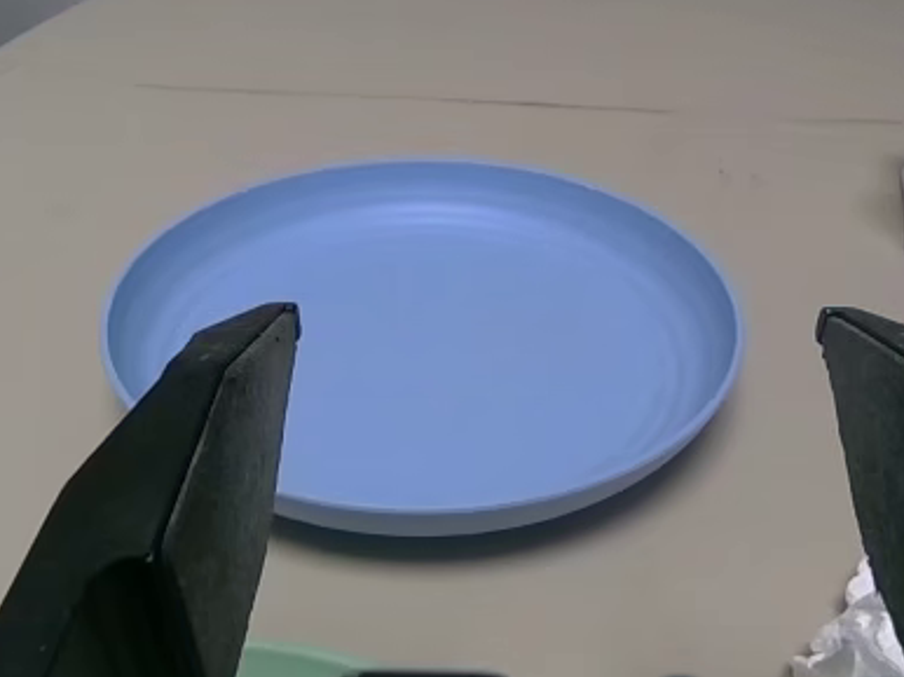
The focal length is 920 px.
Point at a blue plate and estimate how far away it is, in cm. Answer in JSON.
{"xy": [521, 340], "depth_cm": 28.9}
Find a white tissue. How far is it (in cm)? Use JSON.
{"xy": [853, 652], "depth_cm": 18.0}
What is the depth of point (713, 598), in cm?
21.0
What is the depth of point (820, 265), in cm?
34.7
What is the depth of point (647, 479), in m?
0.244
